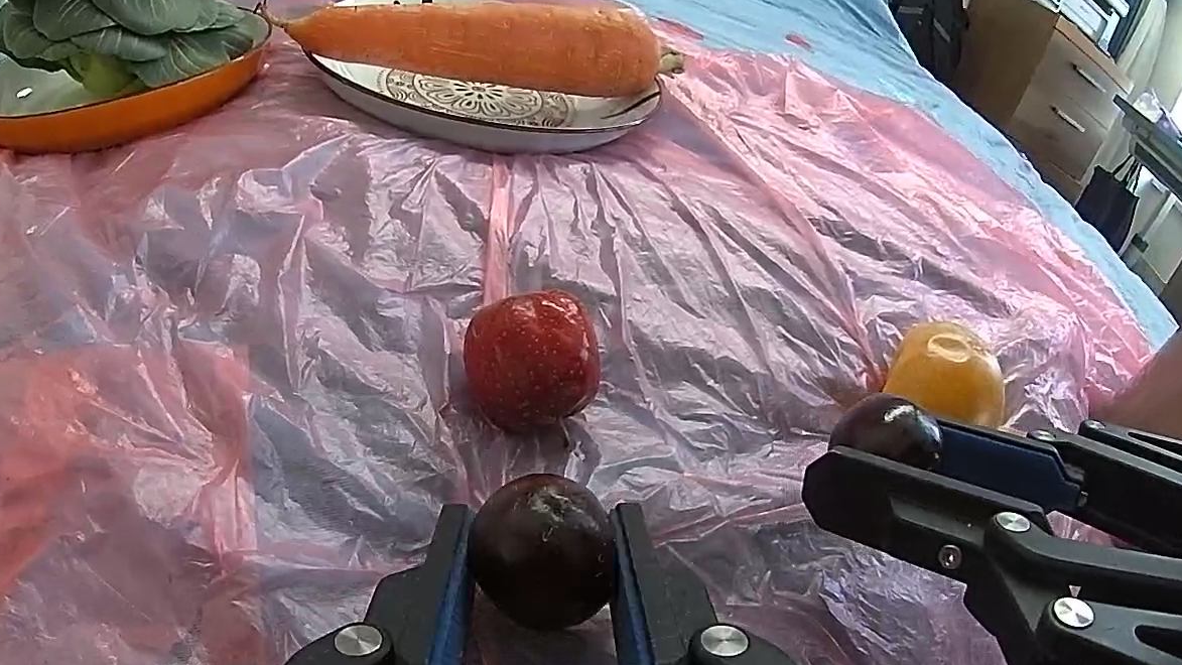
The camera is separated from the carrot seen at 523,44 by 263 millimeters.
In reality, the small red fruit seen at 529,345 is 32 millimeters wide.
Relative to the camera, the small red fruit seen at 529,345 sits at a depth of 145 millimeters.
